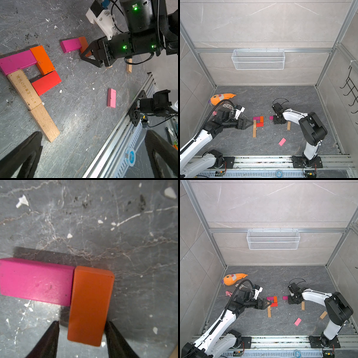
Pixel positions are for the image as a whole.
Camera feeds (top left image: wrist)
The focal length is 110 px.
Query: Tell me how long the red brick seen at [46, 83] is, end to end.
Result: It comes to about 0.057 m.
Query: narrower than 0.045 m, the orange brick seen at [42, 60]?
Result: Yes
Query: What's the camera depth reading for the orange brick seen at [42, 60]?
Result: Maybe 0.236 m.
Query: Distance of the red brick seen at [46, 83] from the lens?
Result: It's 0.231 m away.
